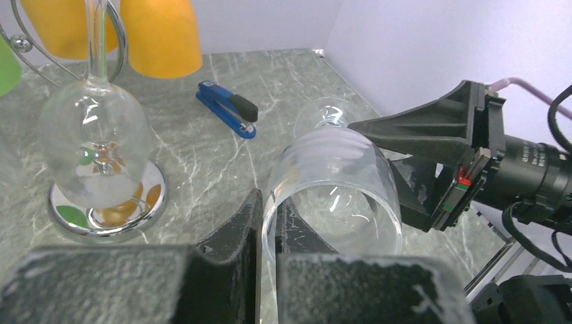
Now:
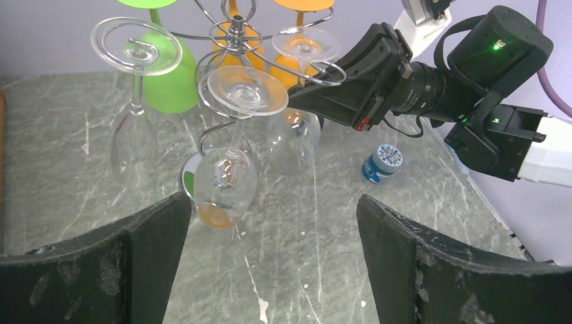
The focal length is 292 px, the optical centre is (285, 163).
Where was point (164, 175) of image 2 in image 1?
[38, 200]
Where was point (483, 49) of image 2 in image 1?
moved
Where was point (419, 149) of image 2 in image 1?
hidden
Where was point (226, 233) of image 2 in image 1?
hidden
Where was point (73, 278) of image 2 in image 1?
on the gripper
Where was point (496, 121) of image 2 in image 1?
moved
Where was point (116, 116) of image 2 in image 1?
out of view
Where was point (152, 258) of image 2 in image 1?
on the gripper
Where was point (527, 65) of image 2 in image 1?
moved
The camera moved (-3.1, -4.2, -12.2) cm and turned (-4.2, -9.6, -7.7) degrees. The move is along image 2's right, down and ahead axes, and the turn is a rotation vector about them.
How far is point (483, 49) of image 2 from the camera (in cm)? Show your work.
Same point in image 1: it moved, so can't triangulate
Depth ≈ 27.5 cm
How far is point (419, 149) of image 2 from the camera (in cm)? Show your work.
Same point in image 1: hidden, so can't triangulate
Depth ≈ 75.4 cm
